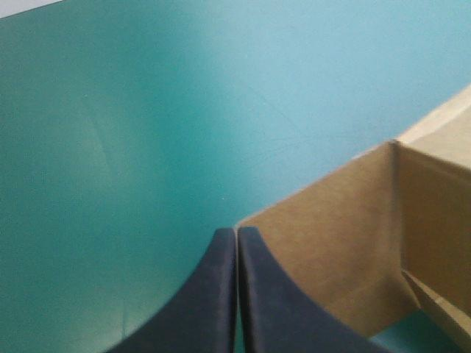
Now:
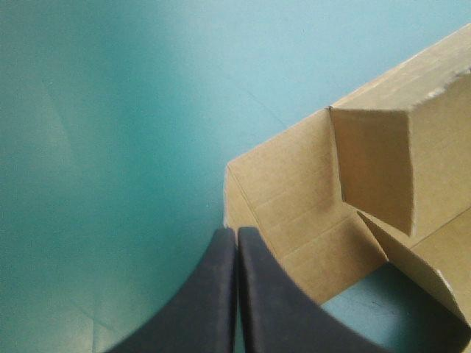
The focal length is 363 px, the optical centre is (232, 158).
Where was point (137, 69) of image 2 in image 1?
[161, 75]
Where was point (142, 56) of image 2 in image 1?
[166, 64]
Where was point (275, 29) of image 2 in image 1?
[287, 32]
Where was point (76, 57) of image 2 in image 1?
[110, 67]
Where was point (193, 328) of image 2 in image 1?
on the gripper
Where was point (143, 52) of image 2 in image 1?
[166, 60]
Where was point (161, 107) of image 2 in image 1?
[183, 108]
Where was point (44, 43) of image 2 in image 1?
[83, 56]
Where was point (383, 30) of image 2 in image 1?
[391, 26]
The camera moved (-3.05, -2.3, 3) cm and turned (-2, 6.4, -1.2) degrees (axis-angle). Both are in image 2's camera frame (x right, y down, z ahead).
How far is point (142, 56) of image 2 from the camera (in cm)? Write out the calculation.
Match in image 1: (166, 64)
Lens distortion: small
With the camera's turn undone = (166, 64) rotated by (2, -6.4, 1.2) degrees = (124, 46)
Shift in x = 124 - 142 = -18 px
Pixels from centre = 124 - 232 = -108 px
Depth = (focal length * move right - pixels from centre * move ahead) / shift = (363 * (-3.05) - (-108) * 3) / (-18) = (-1107.15 - (-324)) / (-18) = -783.15 / (-18) = 43.5 cm
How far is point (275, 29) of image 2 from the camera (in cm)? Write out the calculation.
Match in image 1: (287, 32)
Lens distortion: small
With the camera's turn undone = (287, 32) rotated by (2, -6.4, 1.2) degrees = (249, 20)
Shift in x = 249 - 275 = -26 px
Pixels from centre = 249 - 232 = 17 px
Depth = (focal length * move right - pixels from centre * move ahead) / shift = (363 * (-3.05) - 17 * 3) / (-26) = (-1107.15 - 51) / (-26) = -1158.15 / (-26) = 44.5 cm
